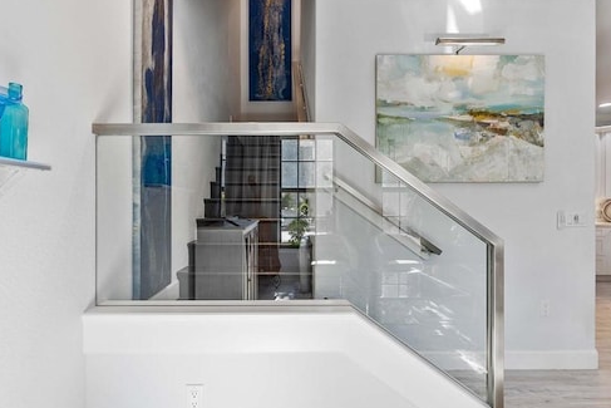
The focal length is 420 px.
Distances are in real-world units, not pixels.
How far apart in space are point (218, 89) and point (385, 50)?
91.7 inches

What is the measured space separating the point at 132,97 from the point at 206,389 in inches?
59.0

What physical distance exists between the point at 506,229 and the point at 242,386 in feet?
7.51

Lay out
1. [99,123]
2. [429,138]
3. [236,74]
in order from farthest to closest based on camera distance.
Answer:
[236,74] > [429,138] > [99,123]

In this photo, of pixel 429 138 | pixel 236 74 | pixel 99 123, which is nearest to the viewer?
pixel 99 123

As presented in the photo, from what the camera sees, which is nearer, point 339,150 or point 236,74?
point 339,150

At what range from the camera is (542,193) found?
123 inches

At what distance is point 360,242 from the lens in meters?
1.99

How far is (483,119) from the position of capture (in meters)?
3.07

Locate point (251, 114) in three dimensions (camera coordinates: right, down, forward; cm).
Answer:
(-84, -139, 647)

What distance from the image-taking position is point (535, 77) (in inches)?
121

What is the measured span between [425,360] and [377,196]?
0.78 m

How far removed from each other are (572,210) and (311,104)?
2.24 metres

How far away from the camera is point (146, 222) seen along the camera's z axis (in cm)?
200

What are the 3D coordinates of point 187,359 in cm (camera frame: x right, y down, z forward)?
(-51, 68, 182)

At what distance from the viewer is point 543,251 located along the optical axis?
10.2 feet

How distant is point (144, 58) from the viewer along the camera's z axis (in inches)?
89.8

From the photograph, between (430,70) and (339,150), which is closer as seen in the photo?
(339,150)

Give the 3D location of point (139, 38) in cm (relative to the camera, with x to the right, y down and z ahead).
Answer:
(-89, -89, 223)

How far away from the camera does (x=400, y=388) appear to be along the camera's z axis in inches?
71.9

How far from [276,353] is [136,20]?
1.83m

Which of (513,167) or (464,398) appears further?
(513,167)

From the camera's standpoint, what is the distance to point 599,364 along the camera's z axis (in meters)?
3.16
